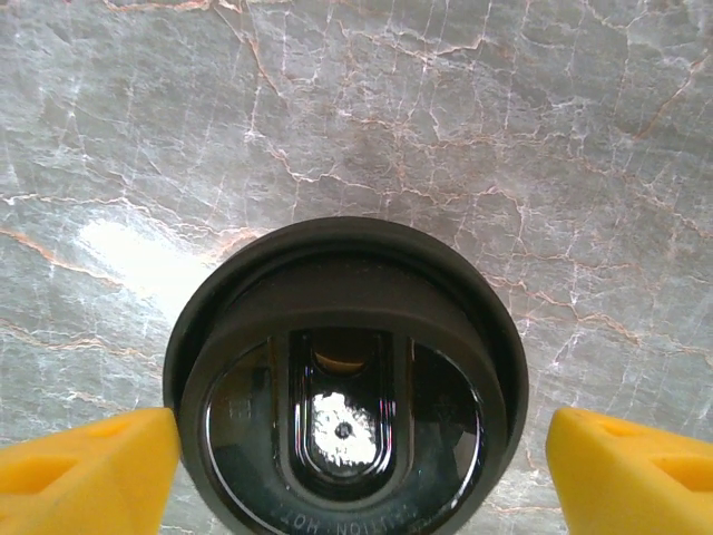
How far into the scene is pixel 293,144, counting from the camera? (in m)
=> About 0.180 m.
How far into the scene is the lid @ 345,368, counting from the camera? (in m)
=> About 0.097 m.
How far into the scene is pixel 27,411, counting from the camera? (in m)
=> About 0.207 m.
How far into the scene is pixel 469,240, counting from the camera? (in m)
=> About 0.189 m.
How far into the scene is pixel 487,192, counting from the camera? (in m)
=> About 0.184 m.
